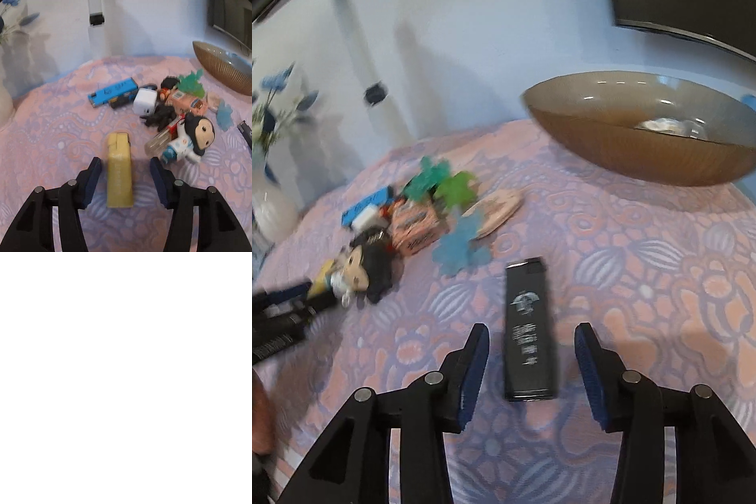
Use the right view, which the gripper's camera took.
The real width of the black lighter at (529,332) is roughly 25 millimeters.
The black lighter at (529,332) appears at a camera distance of 122 millimeters.
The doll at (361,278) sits 150 millimeters from the camera.
